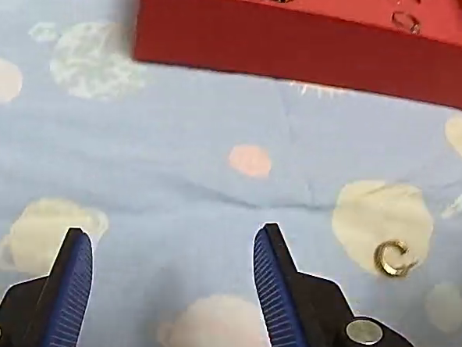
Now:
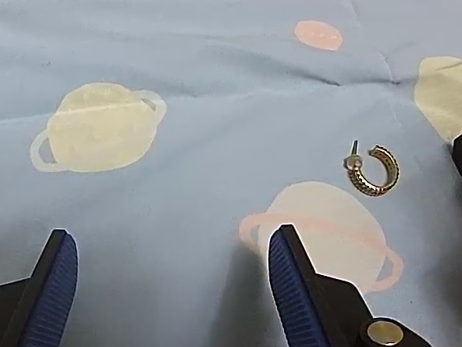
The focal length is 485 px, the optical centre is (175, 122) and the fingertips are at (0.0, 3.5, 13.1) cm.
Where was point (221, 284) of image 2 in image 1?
out of view
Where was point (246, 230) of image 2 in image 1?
[162, 335]
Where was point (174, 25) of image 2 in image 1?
[123, 146]
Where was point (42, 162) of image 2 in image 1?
[4, 263]
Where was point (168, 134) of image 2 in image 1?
[108, 246]
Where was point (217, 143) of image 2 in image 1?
[148, 257]
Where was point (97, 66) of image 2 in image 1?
[53, 182]
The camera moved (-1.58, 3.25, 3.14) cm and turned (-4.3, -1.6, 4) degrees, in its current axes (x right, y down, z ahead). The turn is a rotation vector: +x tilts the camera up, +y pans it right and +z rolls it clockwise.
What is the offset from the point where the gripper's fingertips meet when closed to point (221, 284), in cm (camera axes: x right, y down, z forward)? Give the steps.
Same point in image 1: out of view, so can't triangulate
Depth by eye ≈ 13.1 cm
Right of the camera ≈ 1.3 cm
Down from the camera ≈ 4.6 cm
Offset = (right, down, depth) − fingertips = (1.3, 4.6, 13.1) − (0.0, 3.5, 13.1) = (1.3, 1.1, 0.0) cm
Between the fingers? maybe
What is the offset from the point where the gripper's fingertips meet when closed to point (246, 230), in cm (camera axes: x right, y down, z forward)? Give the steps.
Same point in image 1: (162, 335)
Lens distortion: too large to triangulate
Depth by eye ≈ 14.0 cm
Right of the camera = (x − centre x) × depth / focal length = (246 − 175) × 14.0 / 485 = 2.0 cm
Down from the camera = (y − centre y) × depth / focal length = (230 − 122) × 14.0 / 485 = 3.1 cm
Offset = (right, down, depth) − fingertips = (2.0, 3.1, 14.0) − (0.0, 3.5, 13.1) = (2.0, -0.4, 0.9) cm
Between the fingers? maybe
